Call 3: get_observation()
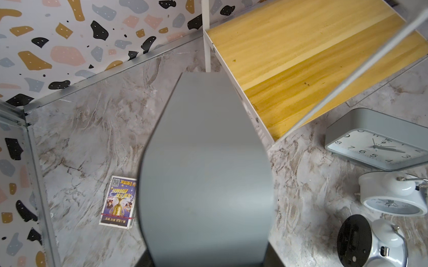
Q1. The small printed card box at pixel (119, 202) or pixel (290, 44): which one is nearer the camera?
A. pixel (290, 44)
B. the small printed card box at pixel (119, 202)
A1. A

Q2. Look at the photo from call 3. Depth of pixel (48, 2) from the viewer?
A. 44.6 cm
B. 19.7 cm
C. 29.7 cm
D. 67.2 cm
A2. C

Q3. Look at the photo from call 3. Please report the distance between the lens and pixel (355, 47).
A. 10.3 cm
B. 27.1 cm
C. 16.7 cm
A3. B

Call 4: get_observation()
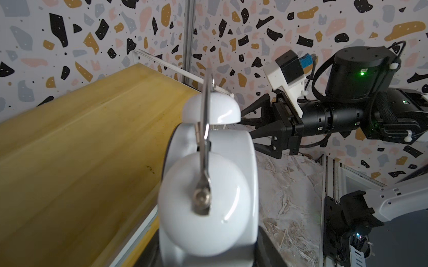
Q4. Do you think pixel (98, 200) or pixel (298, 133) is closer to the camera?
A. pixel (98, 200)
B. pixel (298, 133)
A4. A

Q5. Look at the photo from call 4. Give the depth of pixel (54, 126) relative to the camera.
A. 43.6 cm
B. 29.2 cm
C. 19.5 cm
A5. C

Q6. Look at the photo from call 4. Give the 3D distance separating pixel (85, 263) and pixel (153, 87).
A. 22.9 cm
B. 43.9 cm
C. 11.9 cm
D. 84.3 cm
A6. A

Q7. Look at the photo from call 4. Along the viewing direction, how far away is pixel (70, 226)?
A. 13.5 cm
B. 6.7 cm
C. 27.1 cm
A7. A

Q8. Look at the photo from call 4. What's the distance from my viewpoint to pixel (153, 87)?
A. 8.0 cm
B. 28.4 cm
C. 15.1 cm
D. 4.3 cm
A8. B

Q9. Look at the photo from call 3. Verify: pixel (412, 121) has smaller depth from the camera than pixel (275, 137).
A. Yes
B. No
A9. B

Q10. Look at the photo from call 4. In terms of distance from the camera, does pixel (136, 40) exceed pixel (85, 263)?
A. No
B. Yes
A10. B

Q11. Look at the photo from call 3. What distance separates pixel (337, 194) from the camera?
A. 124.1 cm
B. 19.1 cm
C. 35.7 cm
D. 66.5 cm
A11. C

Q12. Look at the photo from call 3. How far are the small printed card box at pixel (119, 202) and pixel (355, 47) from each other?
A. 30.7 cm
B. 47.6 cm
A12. B

